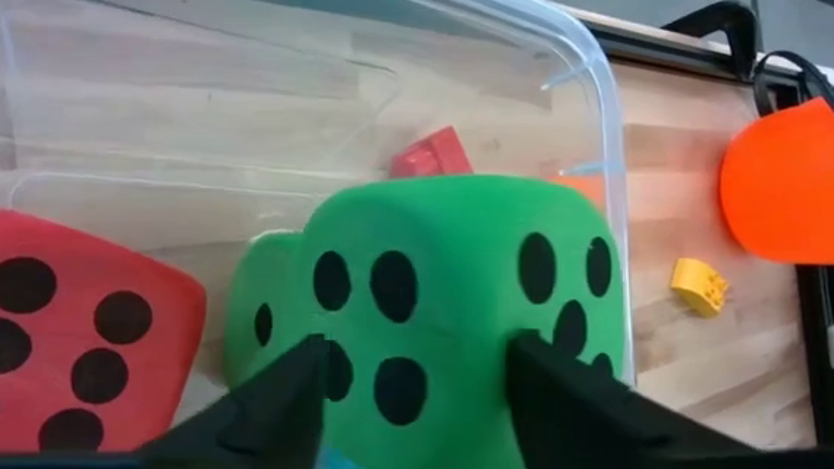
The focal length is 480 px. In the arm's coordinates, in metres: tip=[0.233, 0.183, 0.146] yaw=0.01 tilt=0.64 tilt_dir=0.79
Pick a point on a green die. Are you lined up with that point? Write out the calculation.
Green die: at (446, 345)
Spot straight below the gripper: (412, 350)
Offset right in the image ≈ 0.000 m
Offset up in the image ≈ 0.002 m
Image right, in the arm's axes = (cos(yaw), sin(yaw)) = (cos(0.01), sin(0.01)) = (1.000, 0.010)
Image up, in the arm's axes = (-sin(yaw), cos(yaw)) = (-0.010, 1.000)
Move = offset right * image right + offset up * image up = 0.000 * (1.000, 0.010) + 0.002 * (-0.010, 1.000) = (0.000, 0.002) m
Target = tip + move = (0.233, 0.183) + (0.000, 0.002) = (0.233, 0.185) m
Length of the move = sqrt(0.000^2 + 0.002^2) = 0.002 m
Lined up (within 0.02 m)? 0.002 < 0.02, so yes
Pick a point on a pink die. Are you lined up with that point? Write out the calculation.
Pink die: at (35, 345)
Spot straight below the gripper: (412, 350)
Offset right in the image ≈ -0.083 m
Offset up in the image ≈ -0.002 m
Image right, in the arm's axes = (cos(yaw), sin(yaw)) = (cos(0.01), sin(0.01)) = (1.000, 0.010)
Image up, in the arm's axes = (-sin(yaw), cos(yaw)) = (-0.010, 1.000)
Move = offset right * image right + offset up * image up = -0.083 * (1.000, 0.010) + (-0.002) * (-0.010, 1.000) = (-0.083, -0.003) m
Target = tip + move = (0.233, 0.183) + (-0.083, -0.003) = (0.150, 0.180) m
Length of the move = sqrt((-0.083)^2 + (-0.003)^2) = 0.083 m
Lined up (within 0.02 m)? 0.083 >= 0.02, so no
